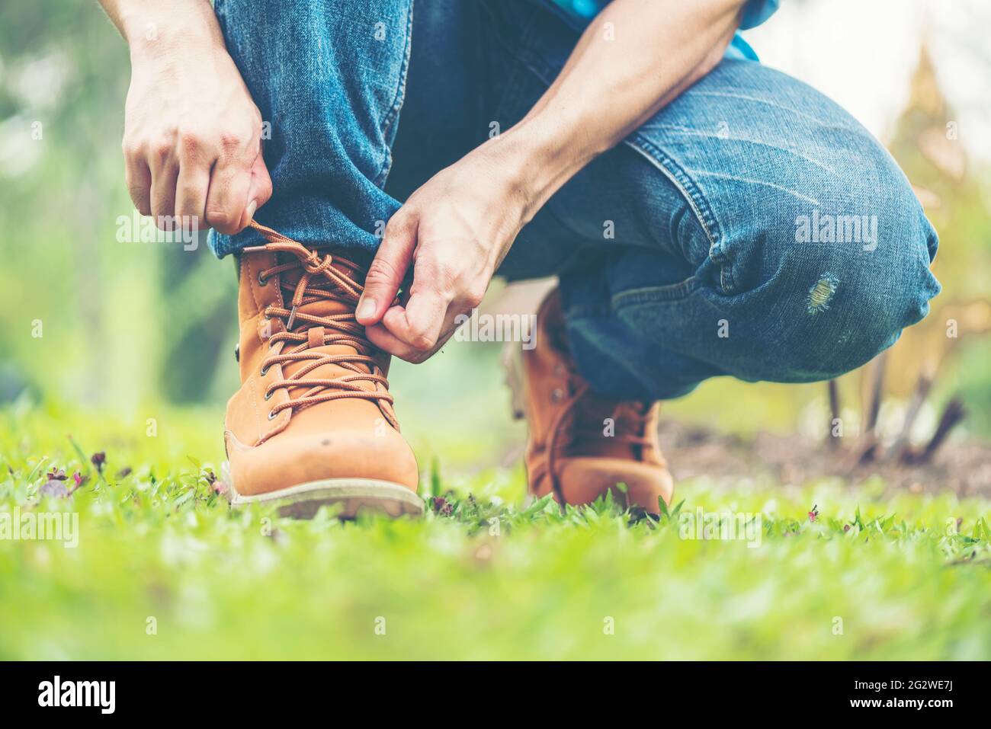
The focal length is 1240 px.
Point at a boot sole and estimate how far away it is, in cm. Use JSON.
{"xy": [334, 494], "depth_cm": 65.4}
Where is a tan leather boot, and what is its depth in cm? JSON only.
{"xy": [311, 392], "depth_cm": 69.2}
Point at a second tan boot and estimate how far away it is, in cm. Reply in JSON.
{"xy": [584, 428], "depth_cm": 91.2}
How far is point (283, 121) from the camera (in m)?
0.691
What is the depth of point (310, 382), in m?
0.690
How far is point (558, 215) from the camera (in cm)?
86.4
